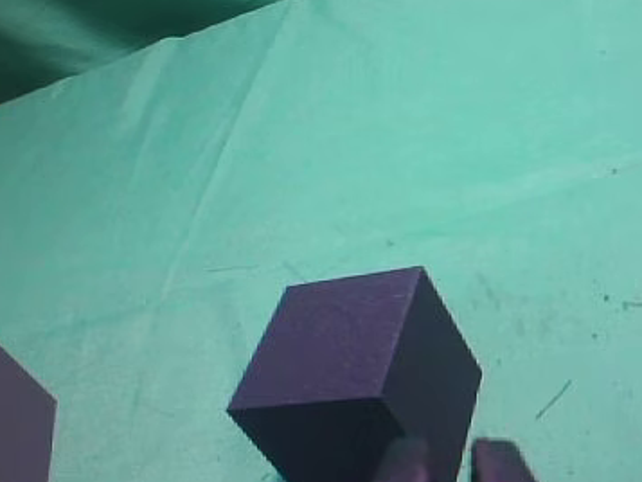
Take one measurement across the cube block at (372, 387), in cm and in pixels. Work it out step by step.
Actual span ~ 8.2 cm
Endpoints: (238, 385), (477, 389)
Span in pixels = sqrt((477 - 238)**2 + (389 - 385)**2) = 239 px
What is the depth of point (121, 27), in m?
0.762
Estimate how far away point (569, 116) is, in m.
0.413
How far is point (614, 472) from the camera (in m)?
0.263
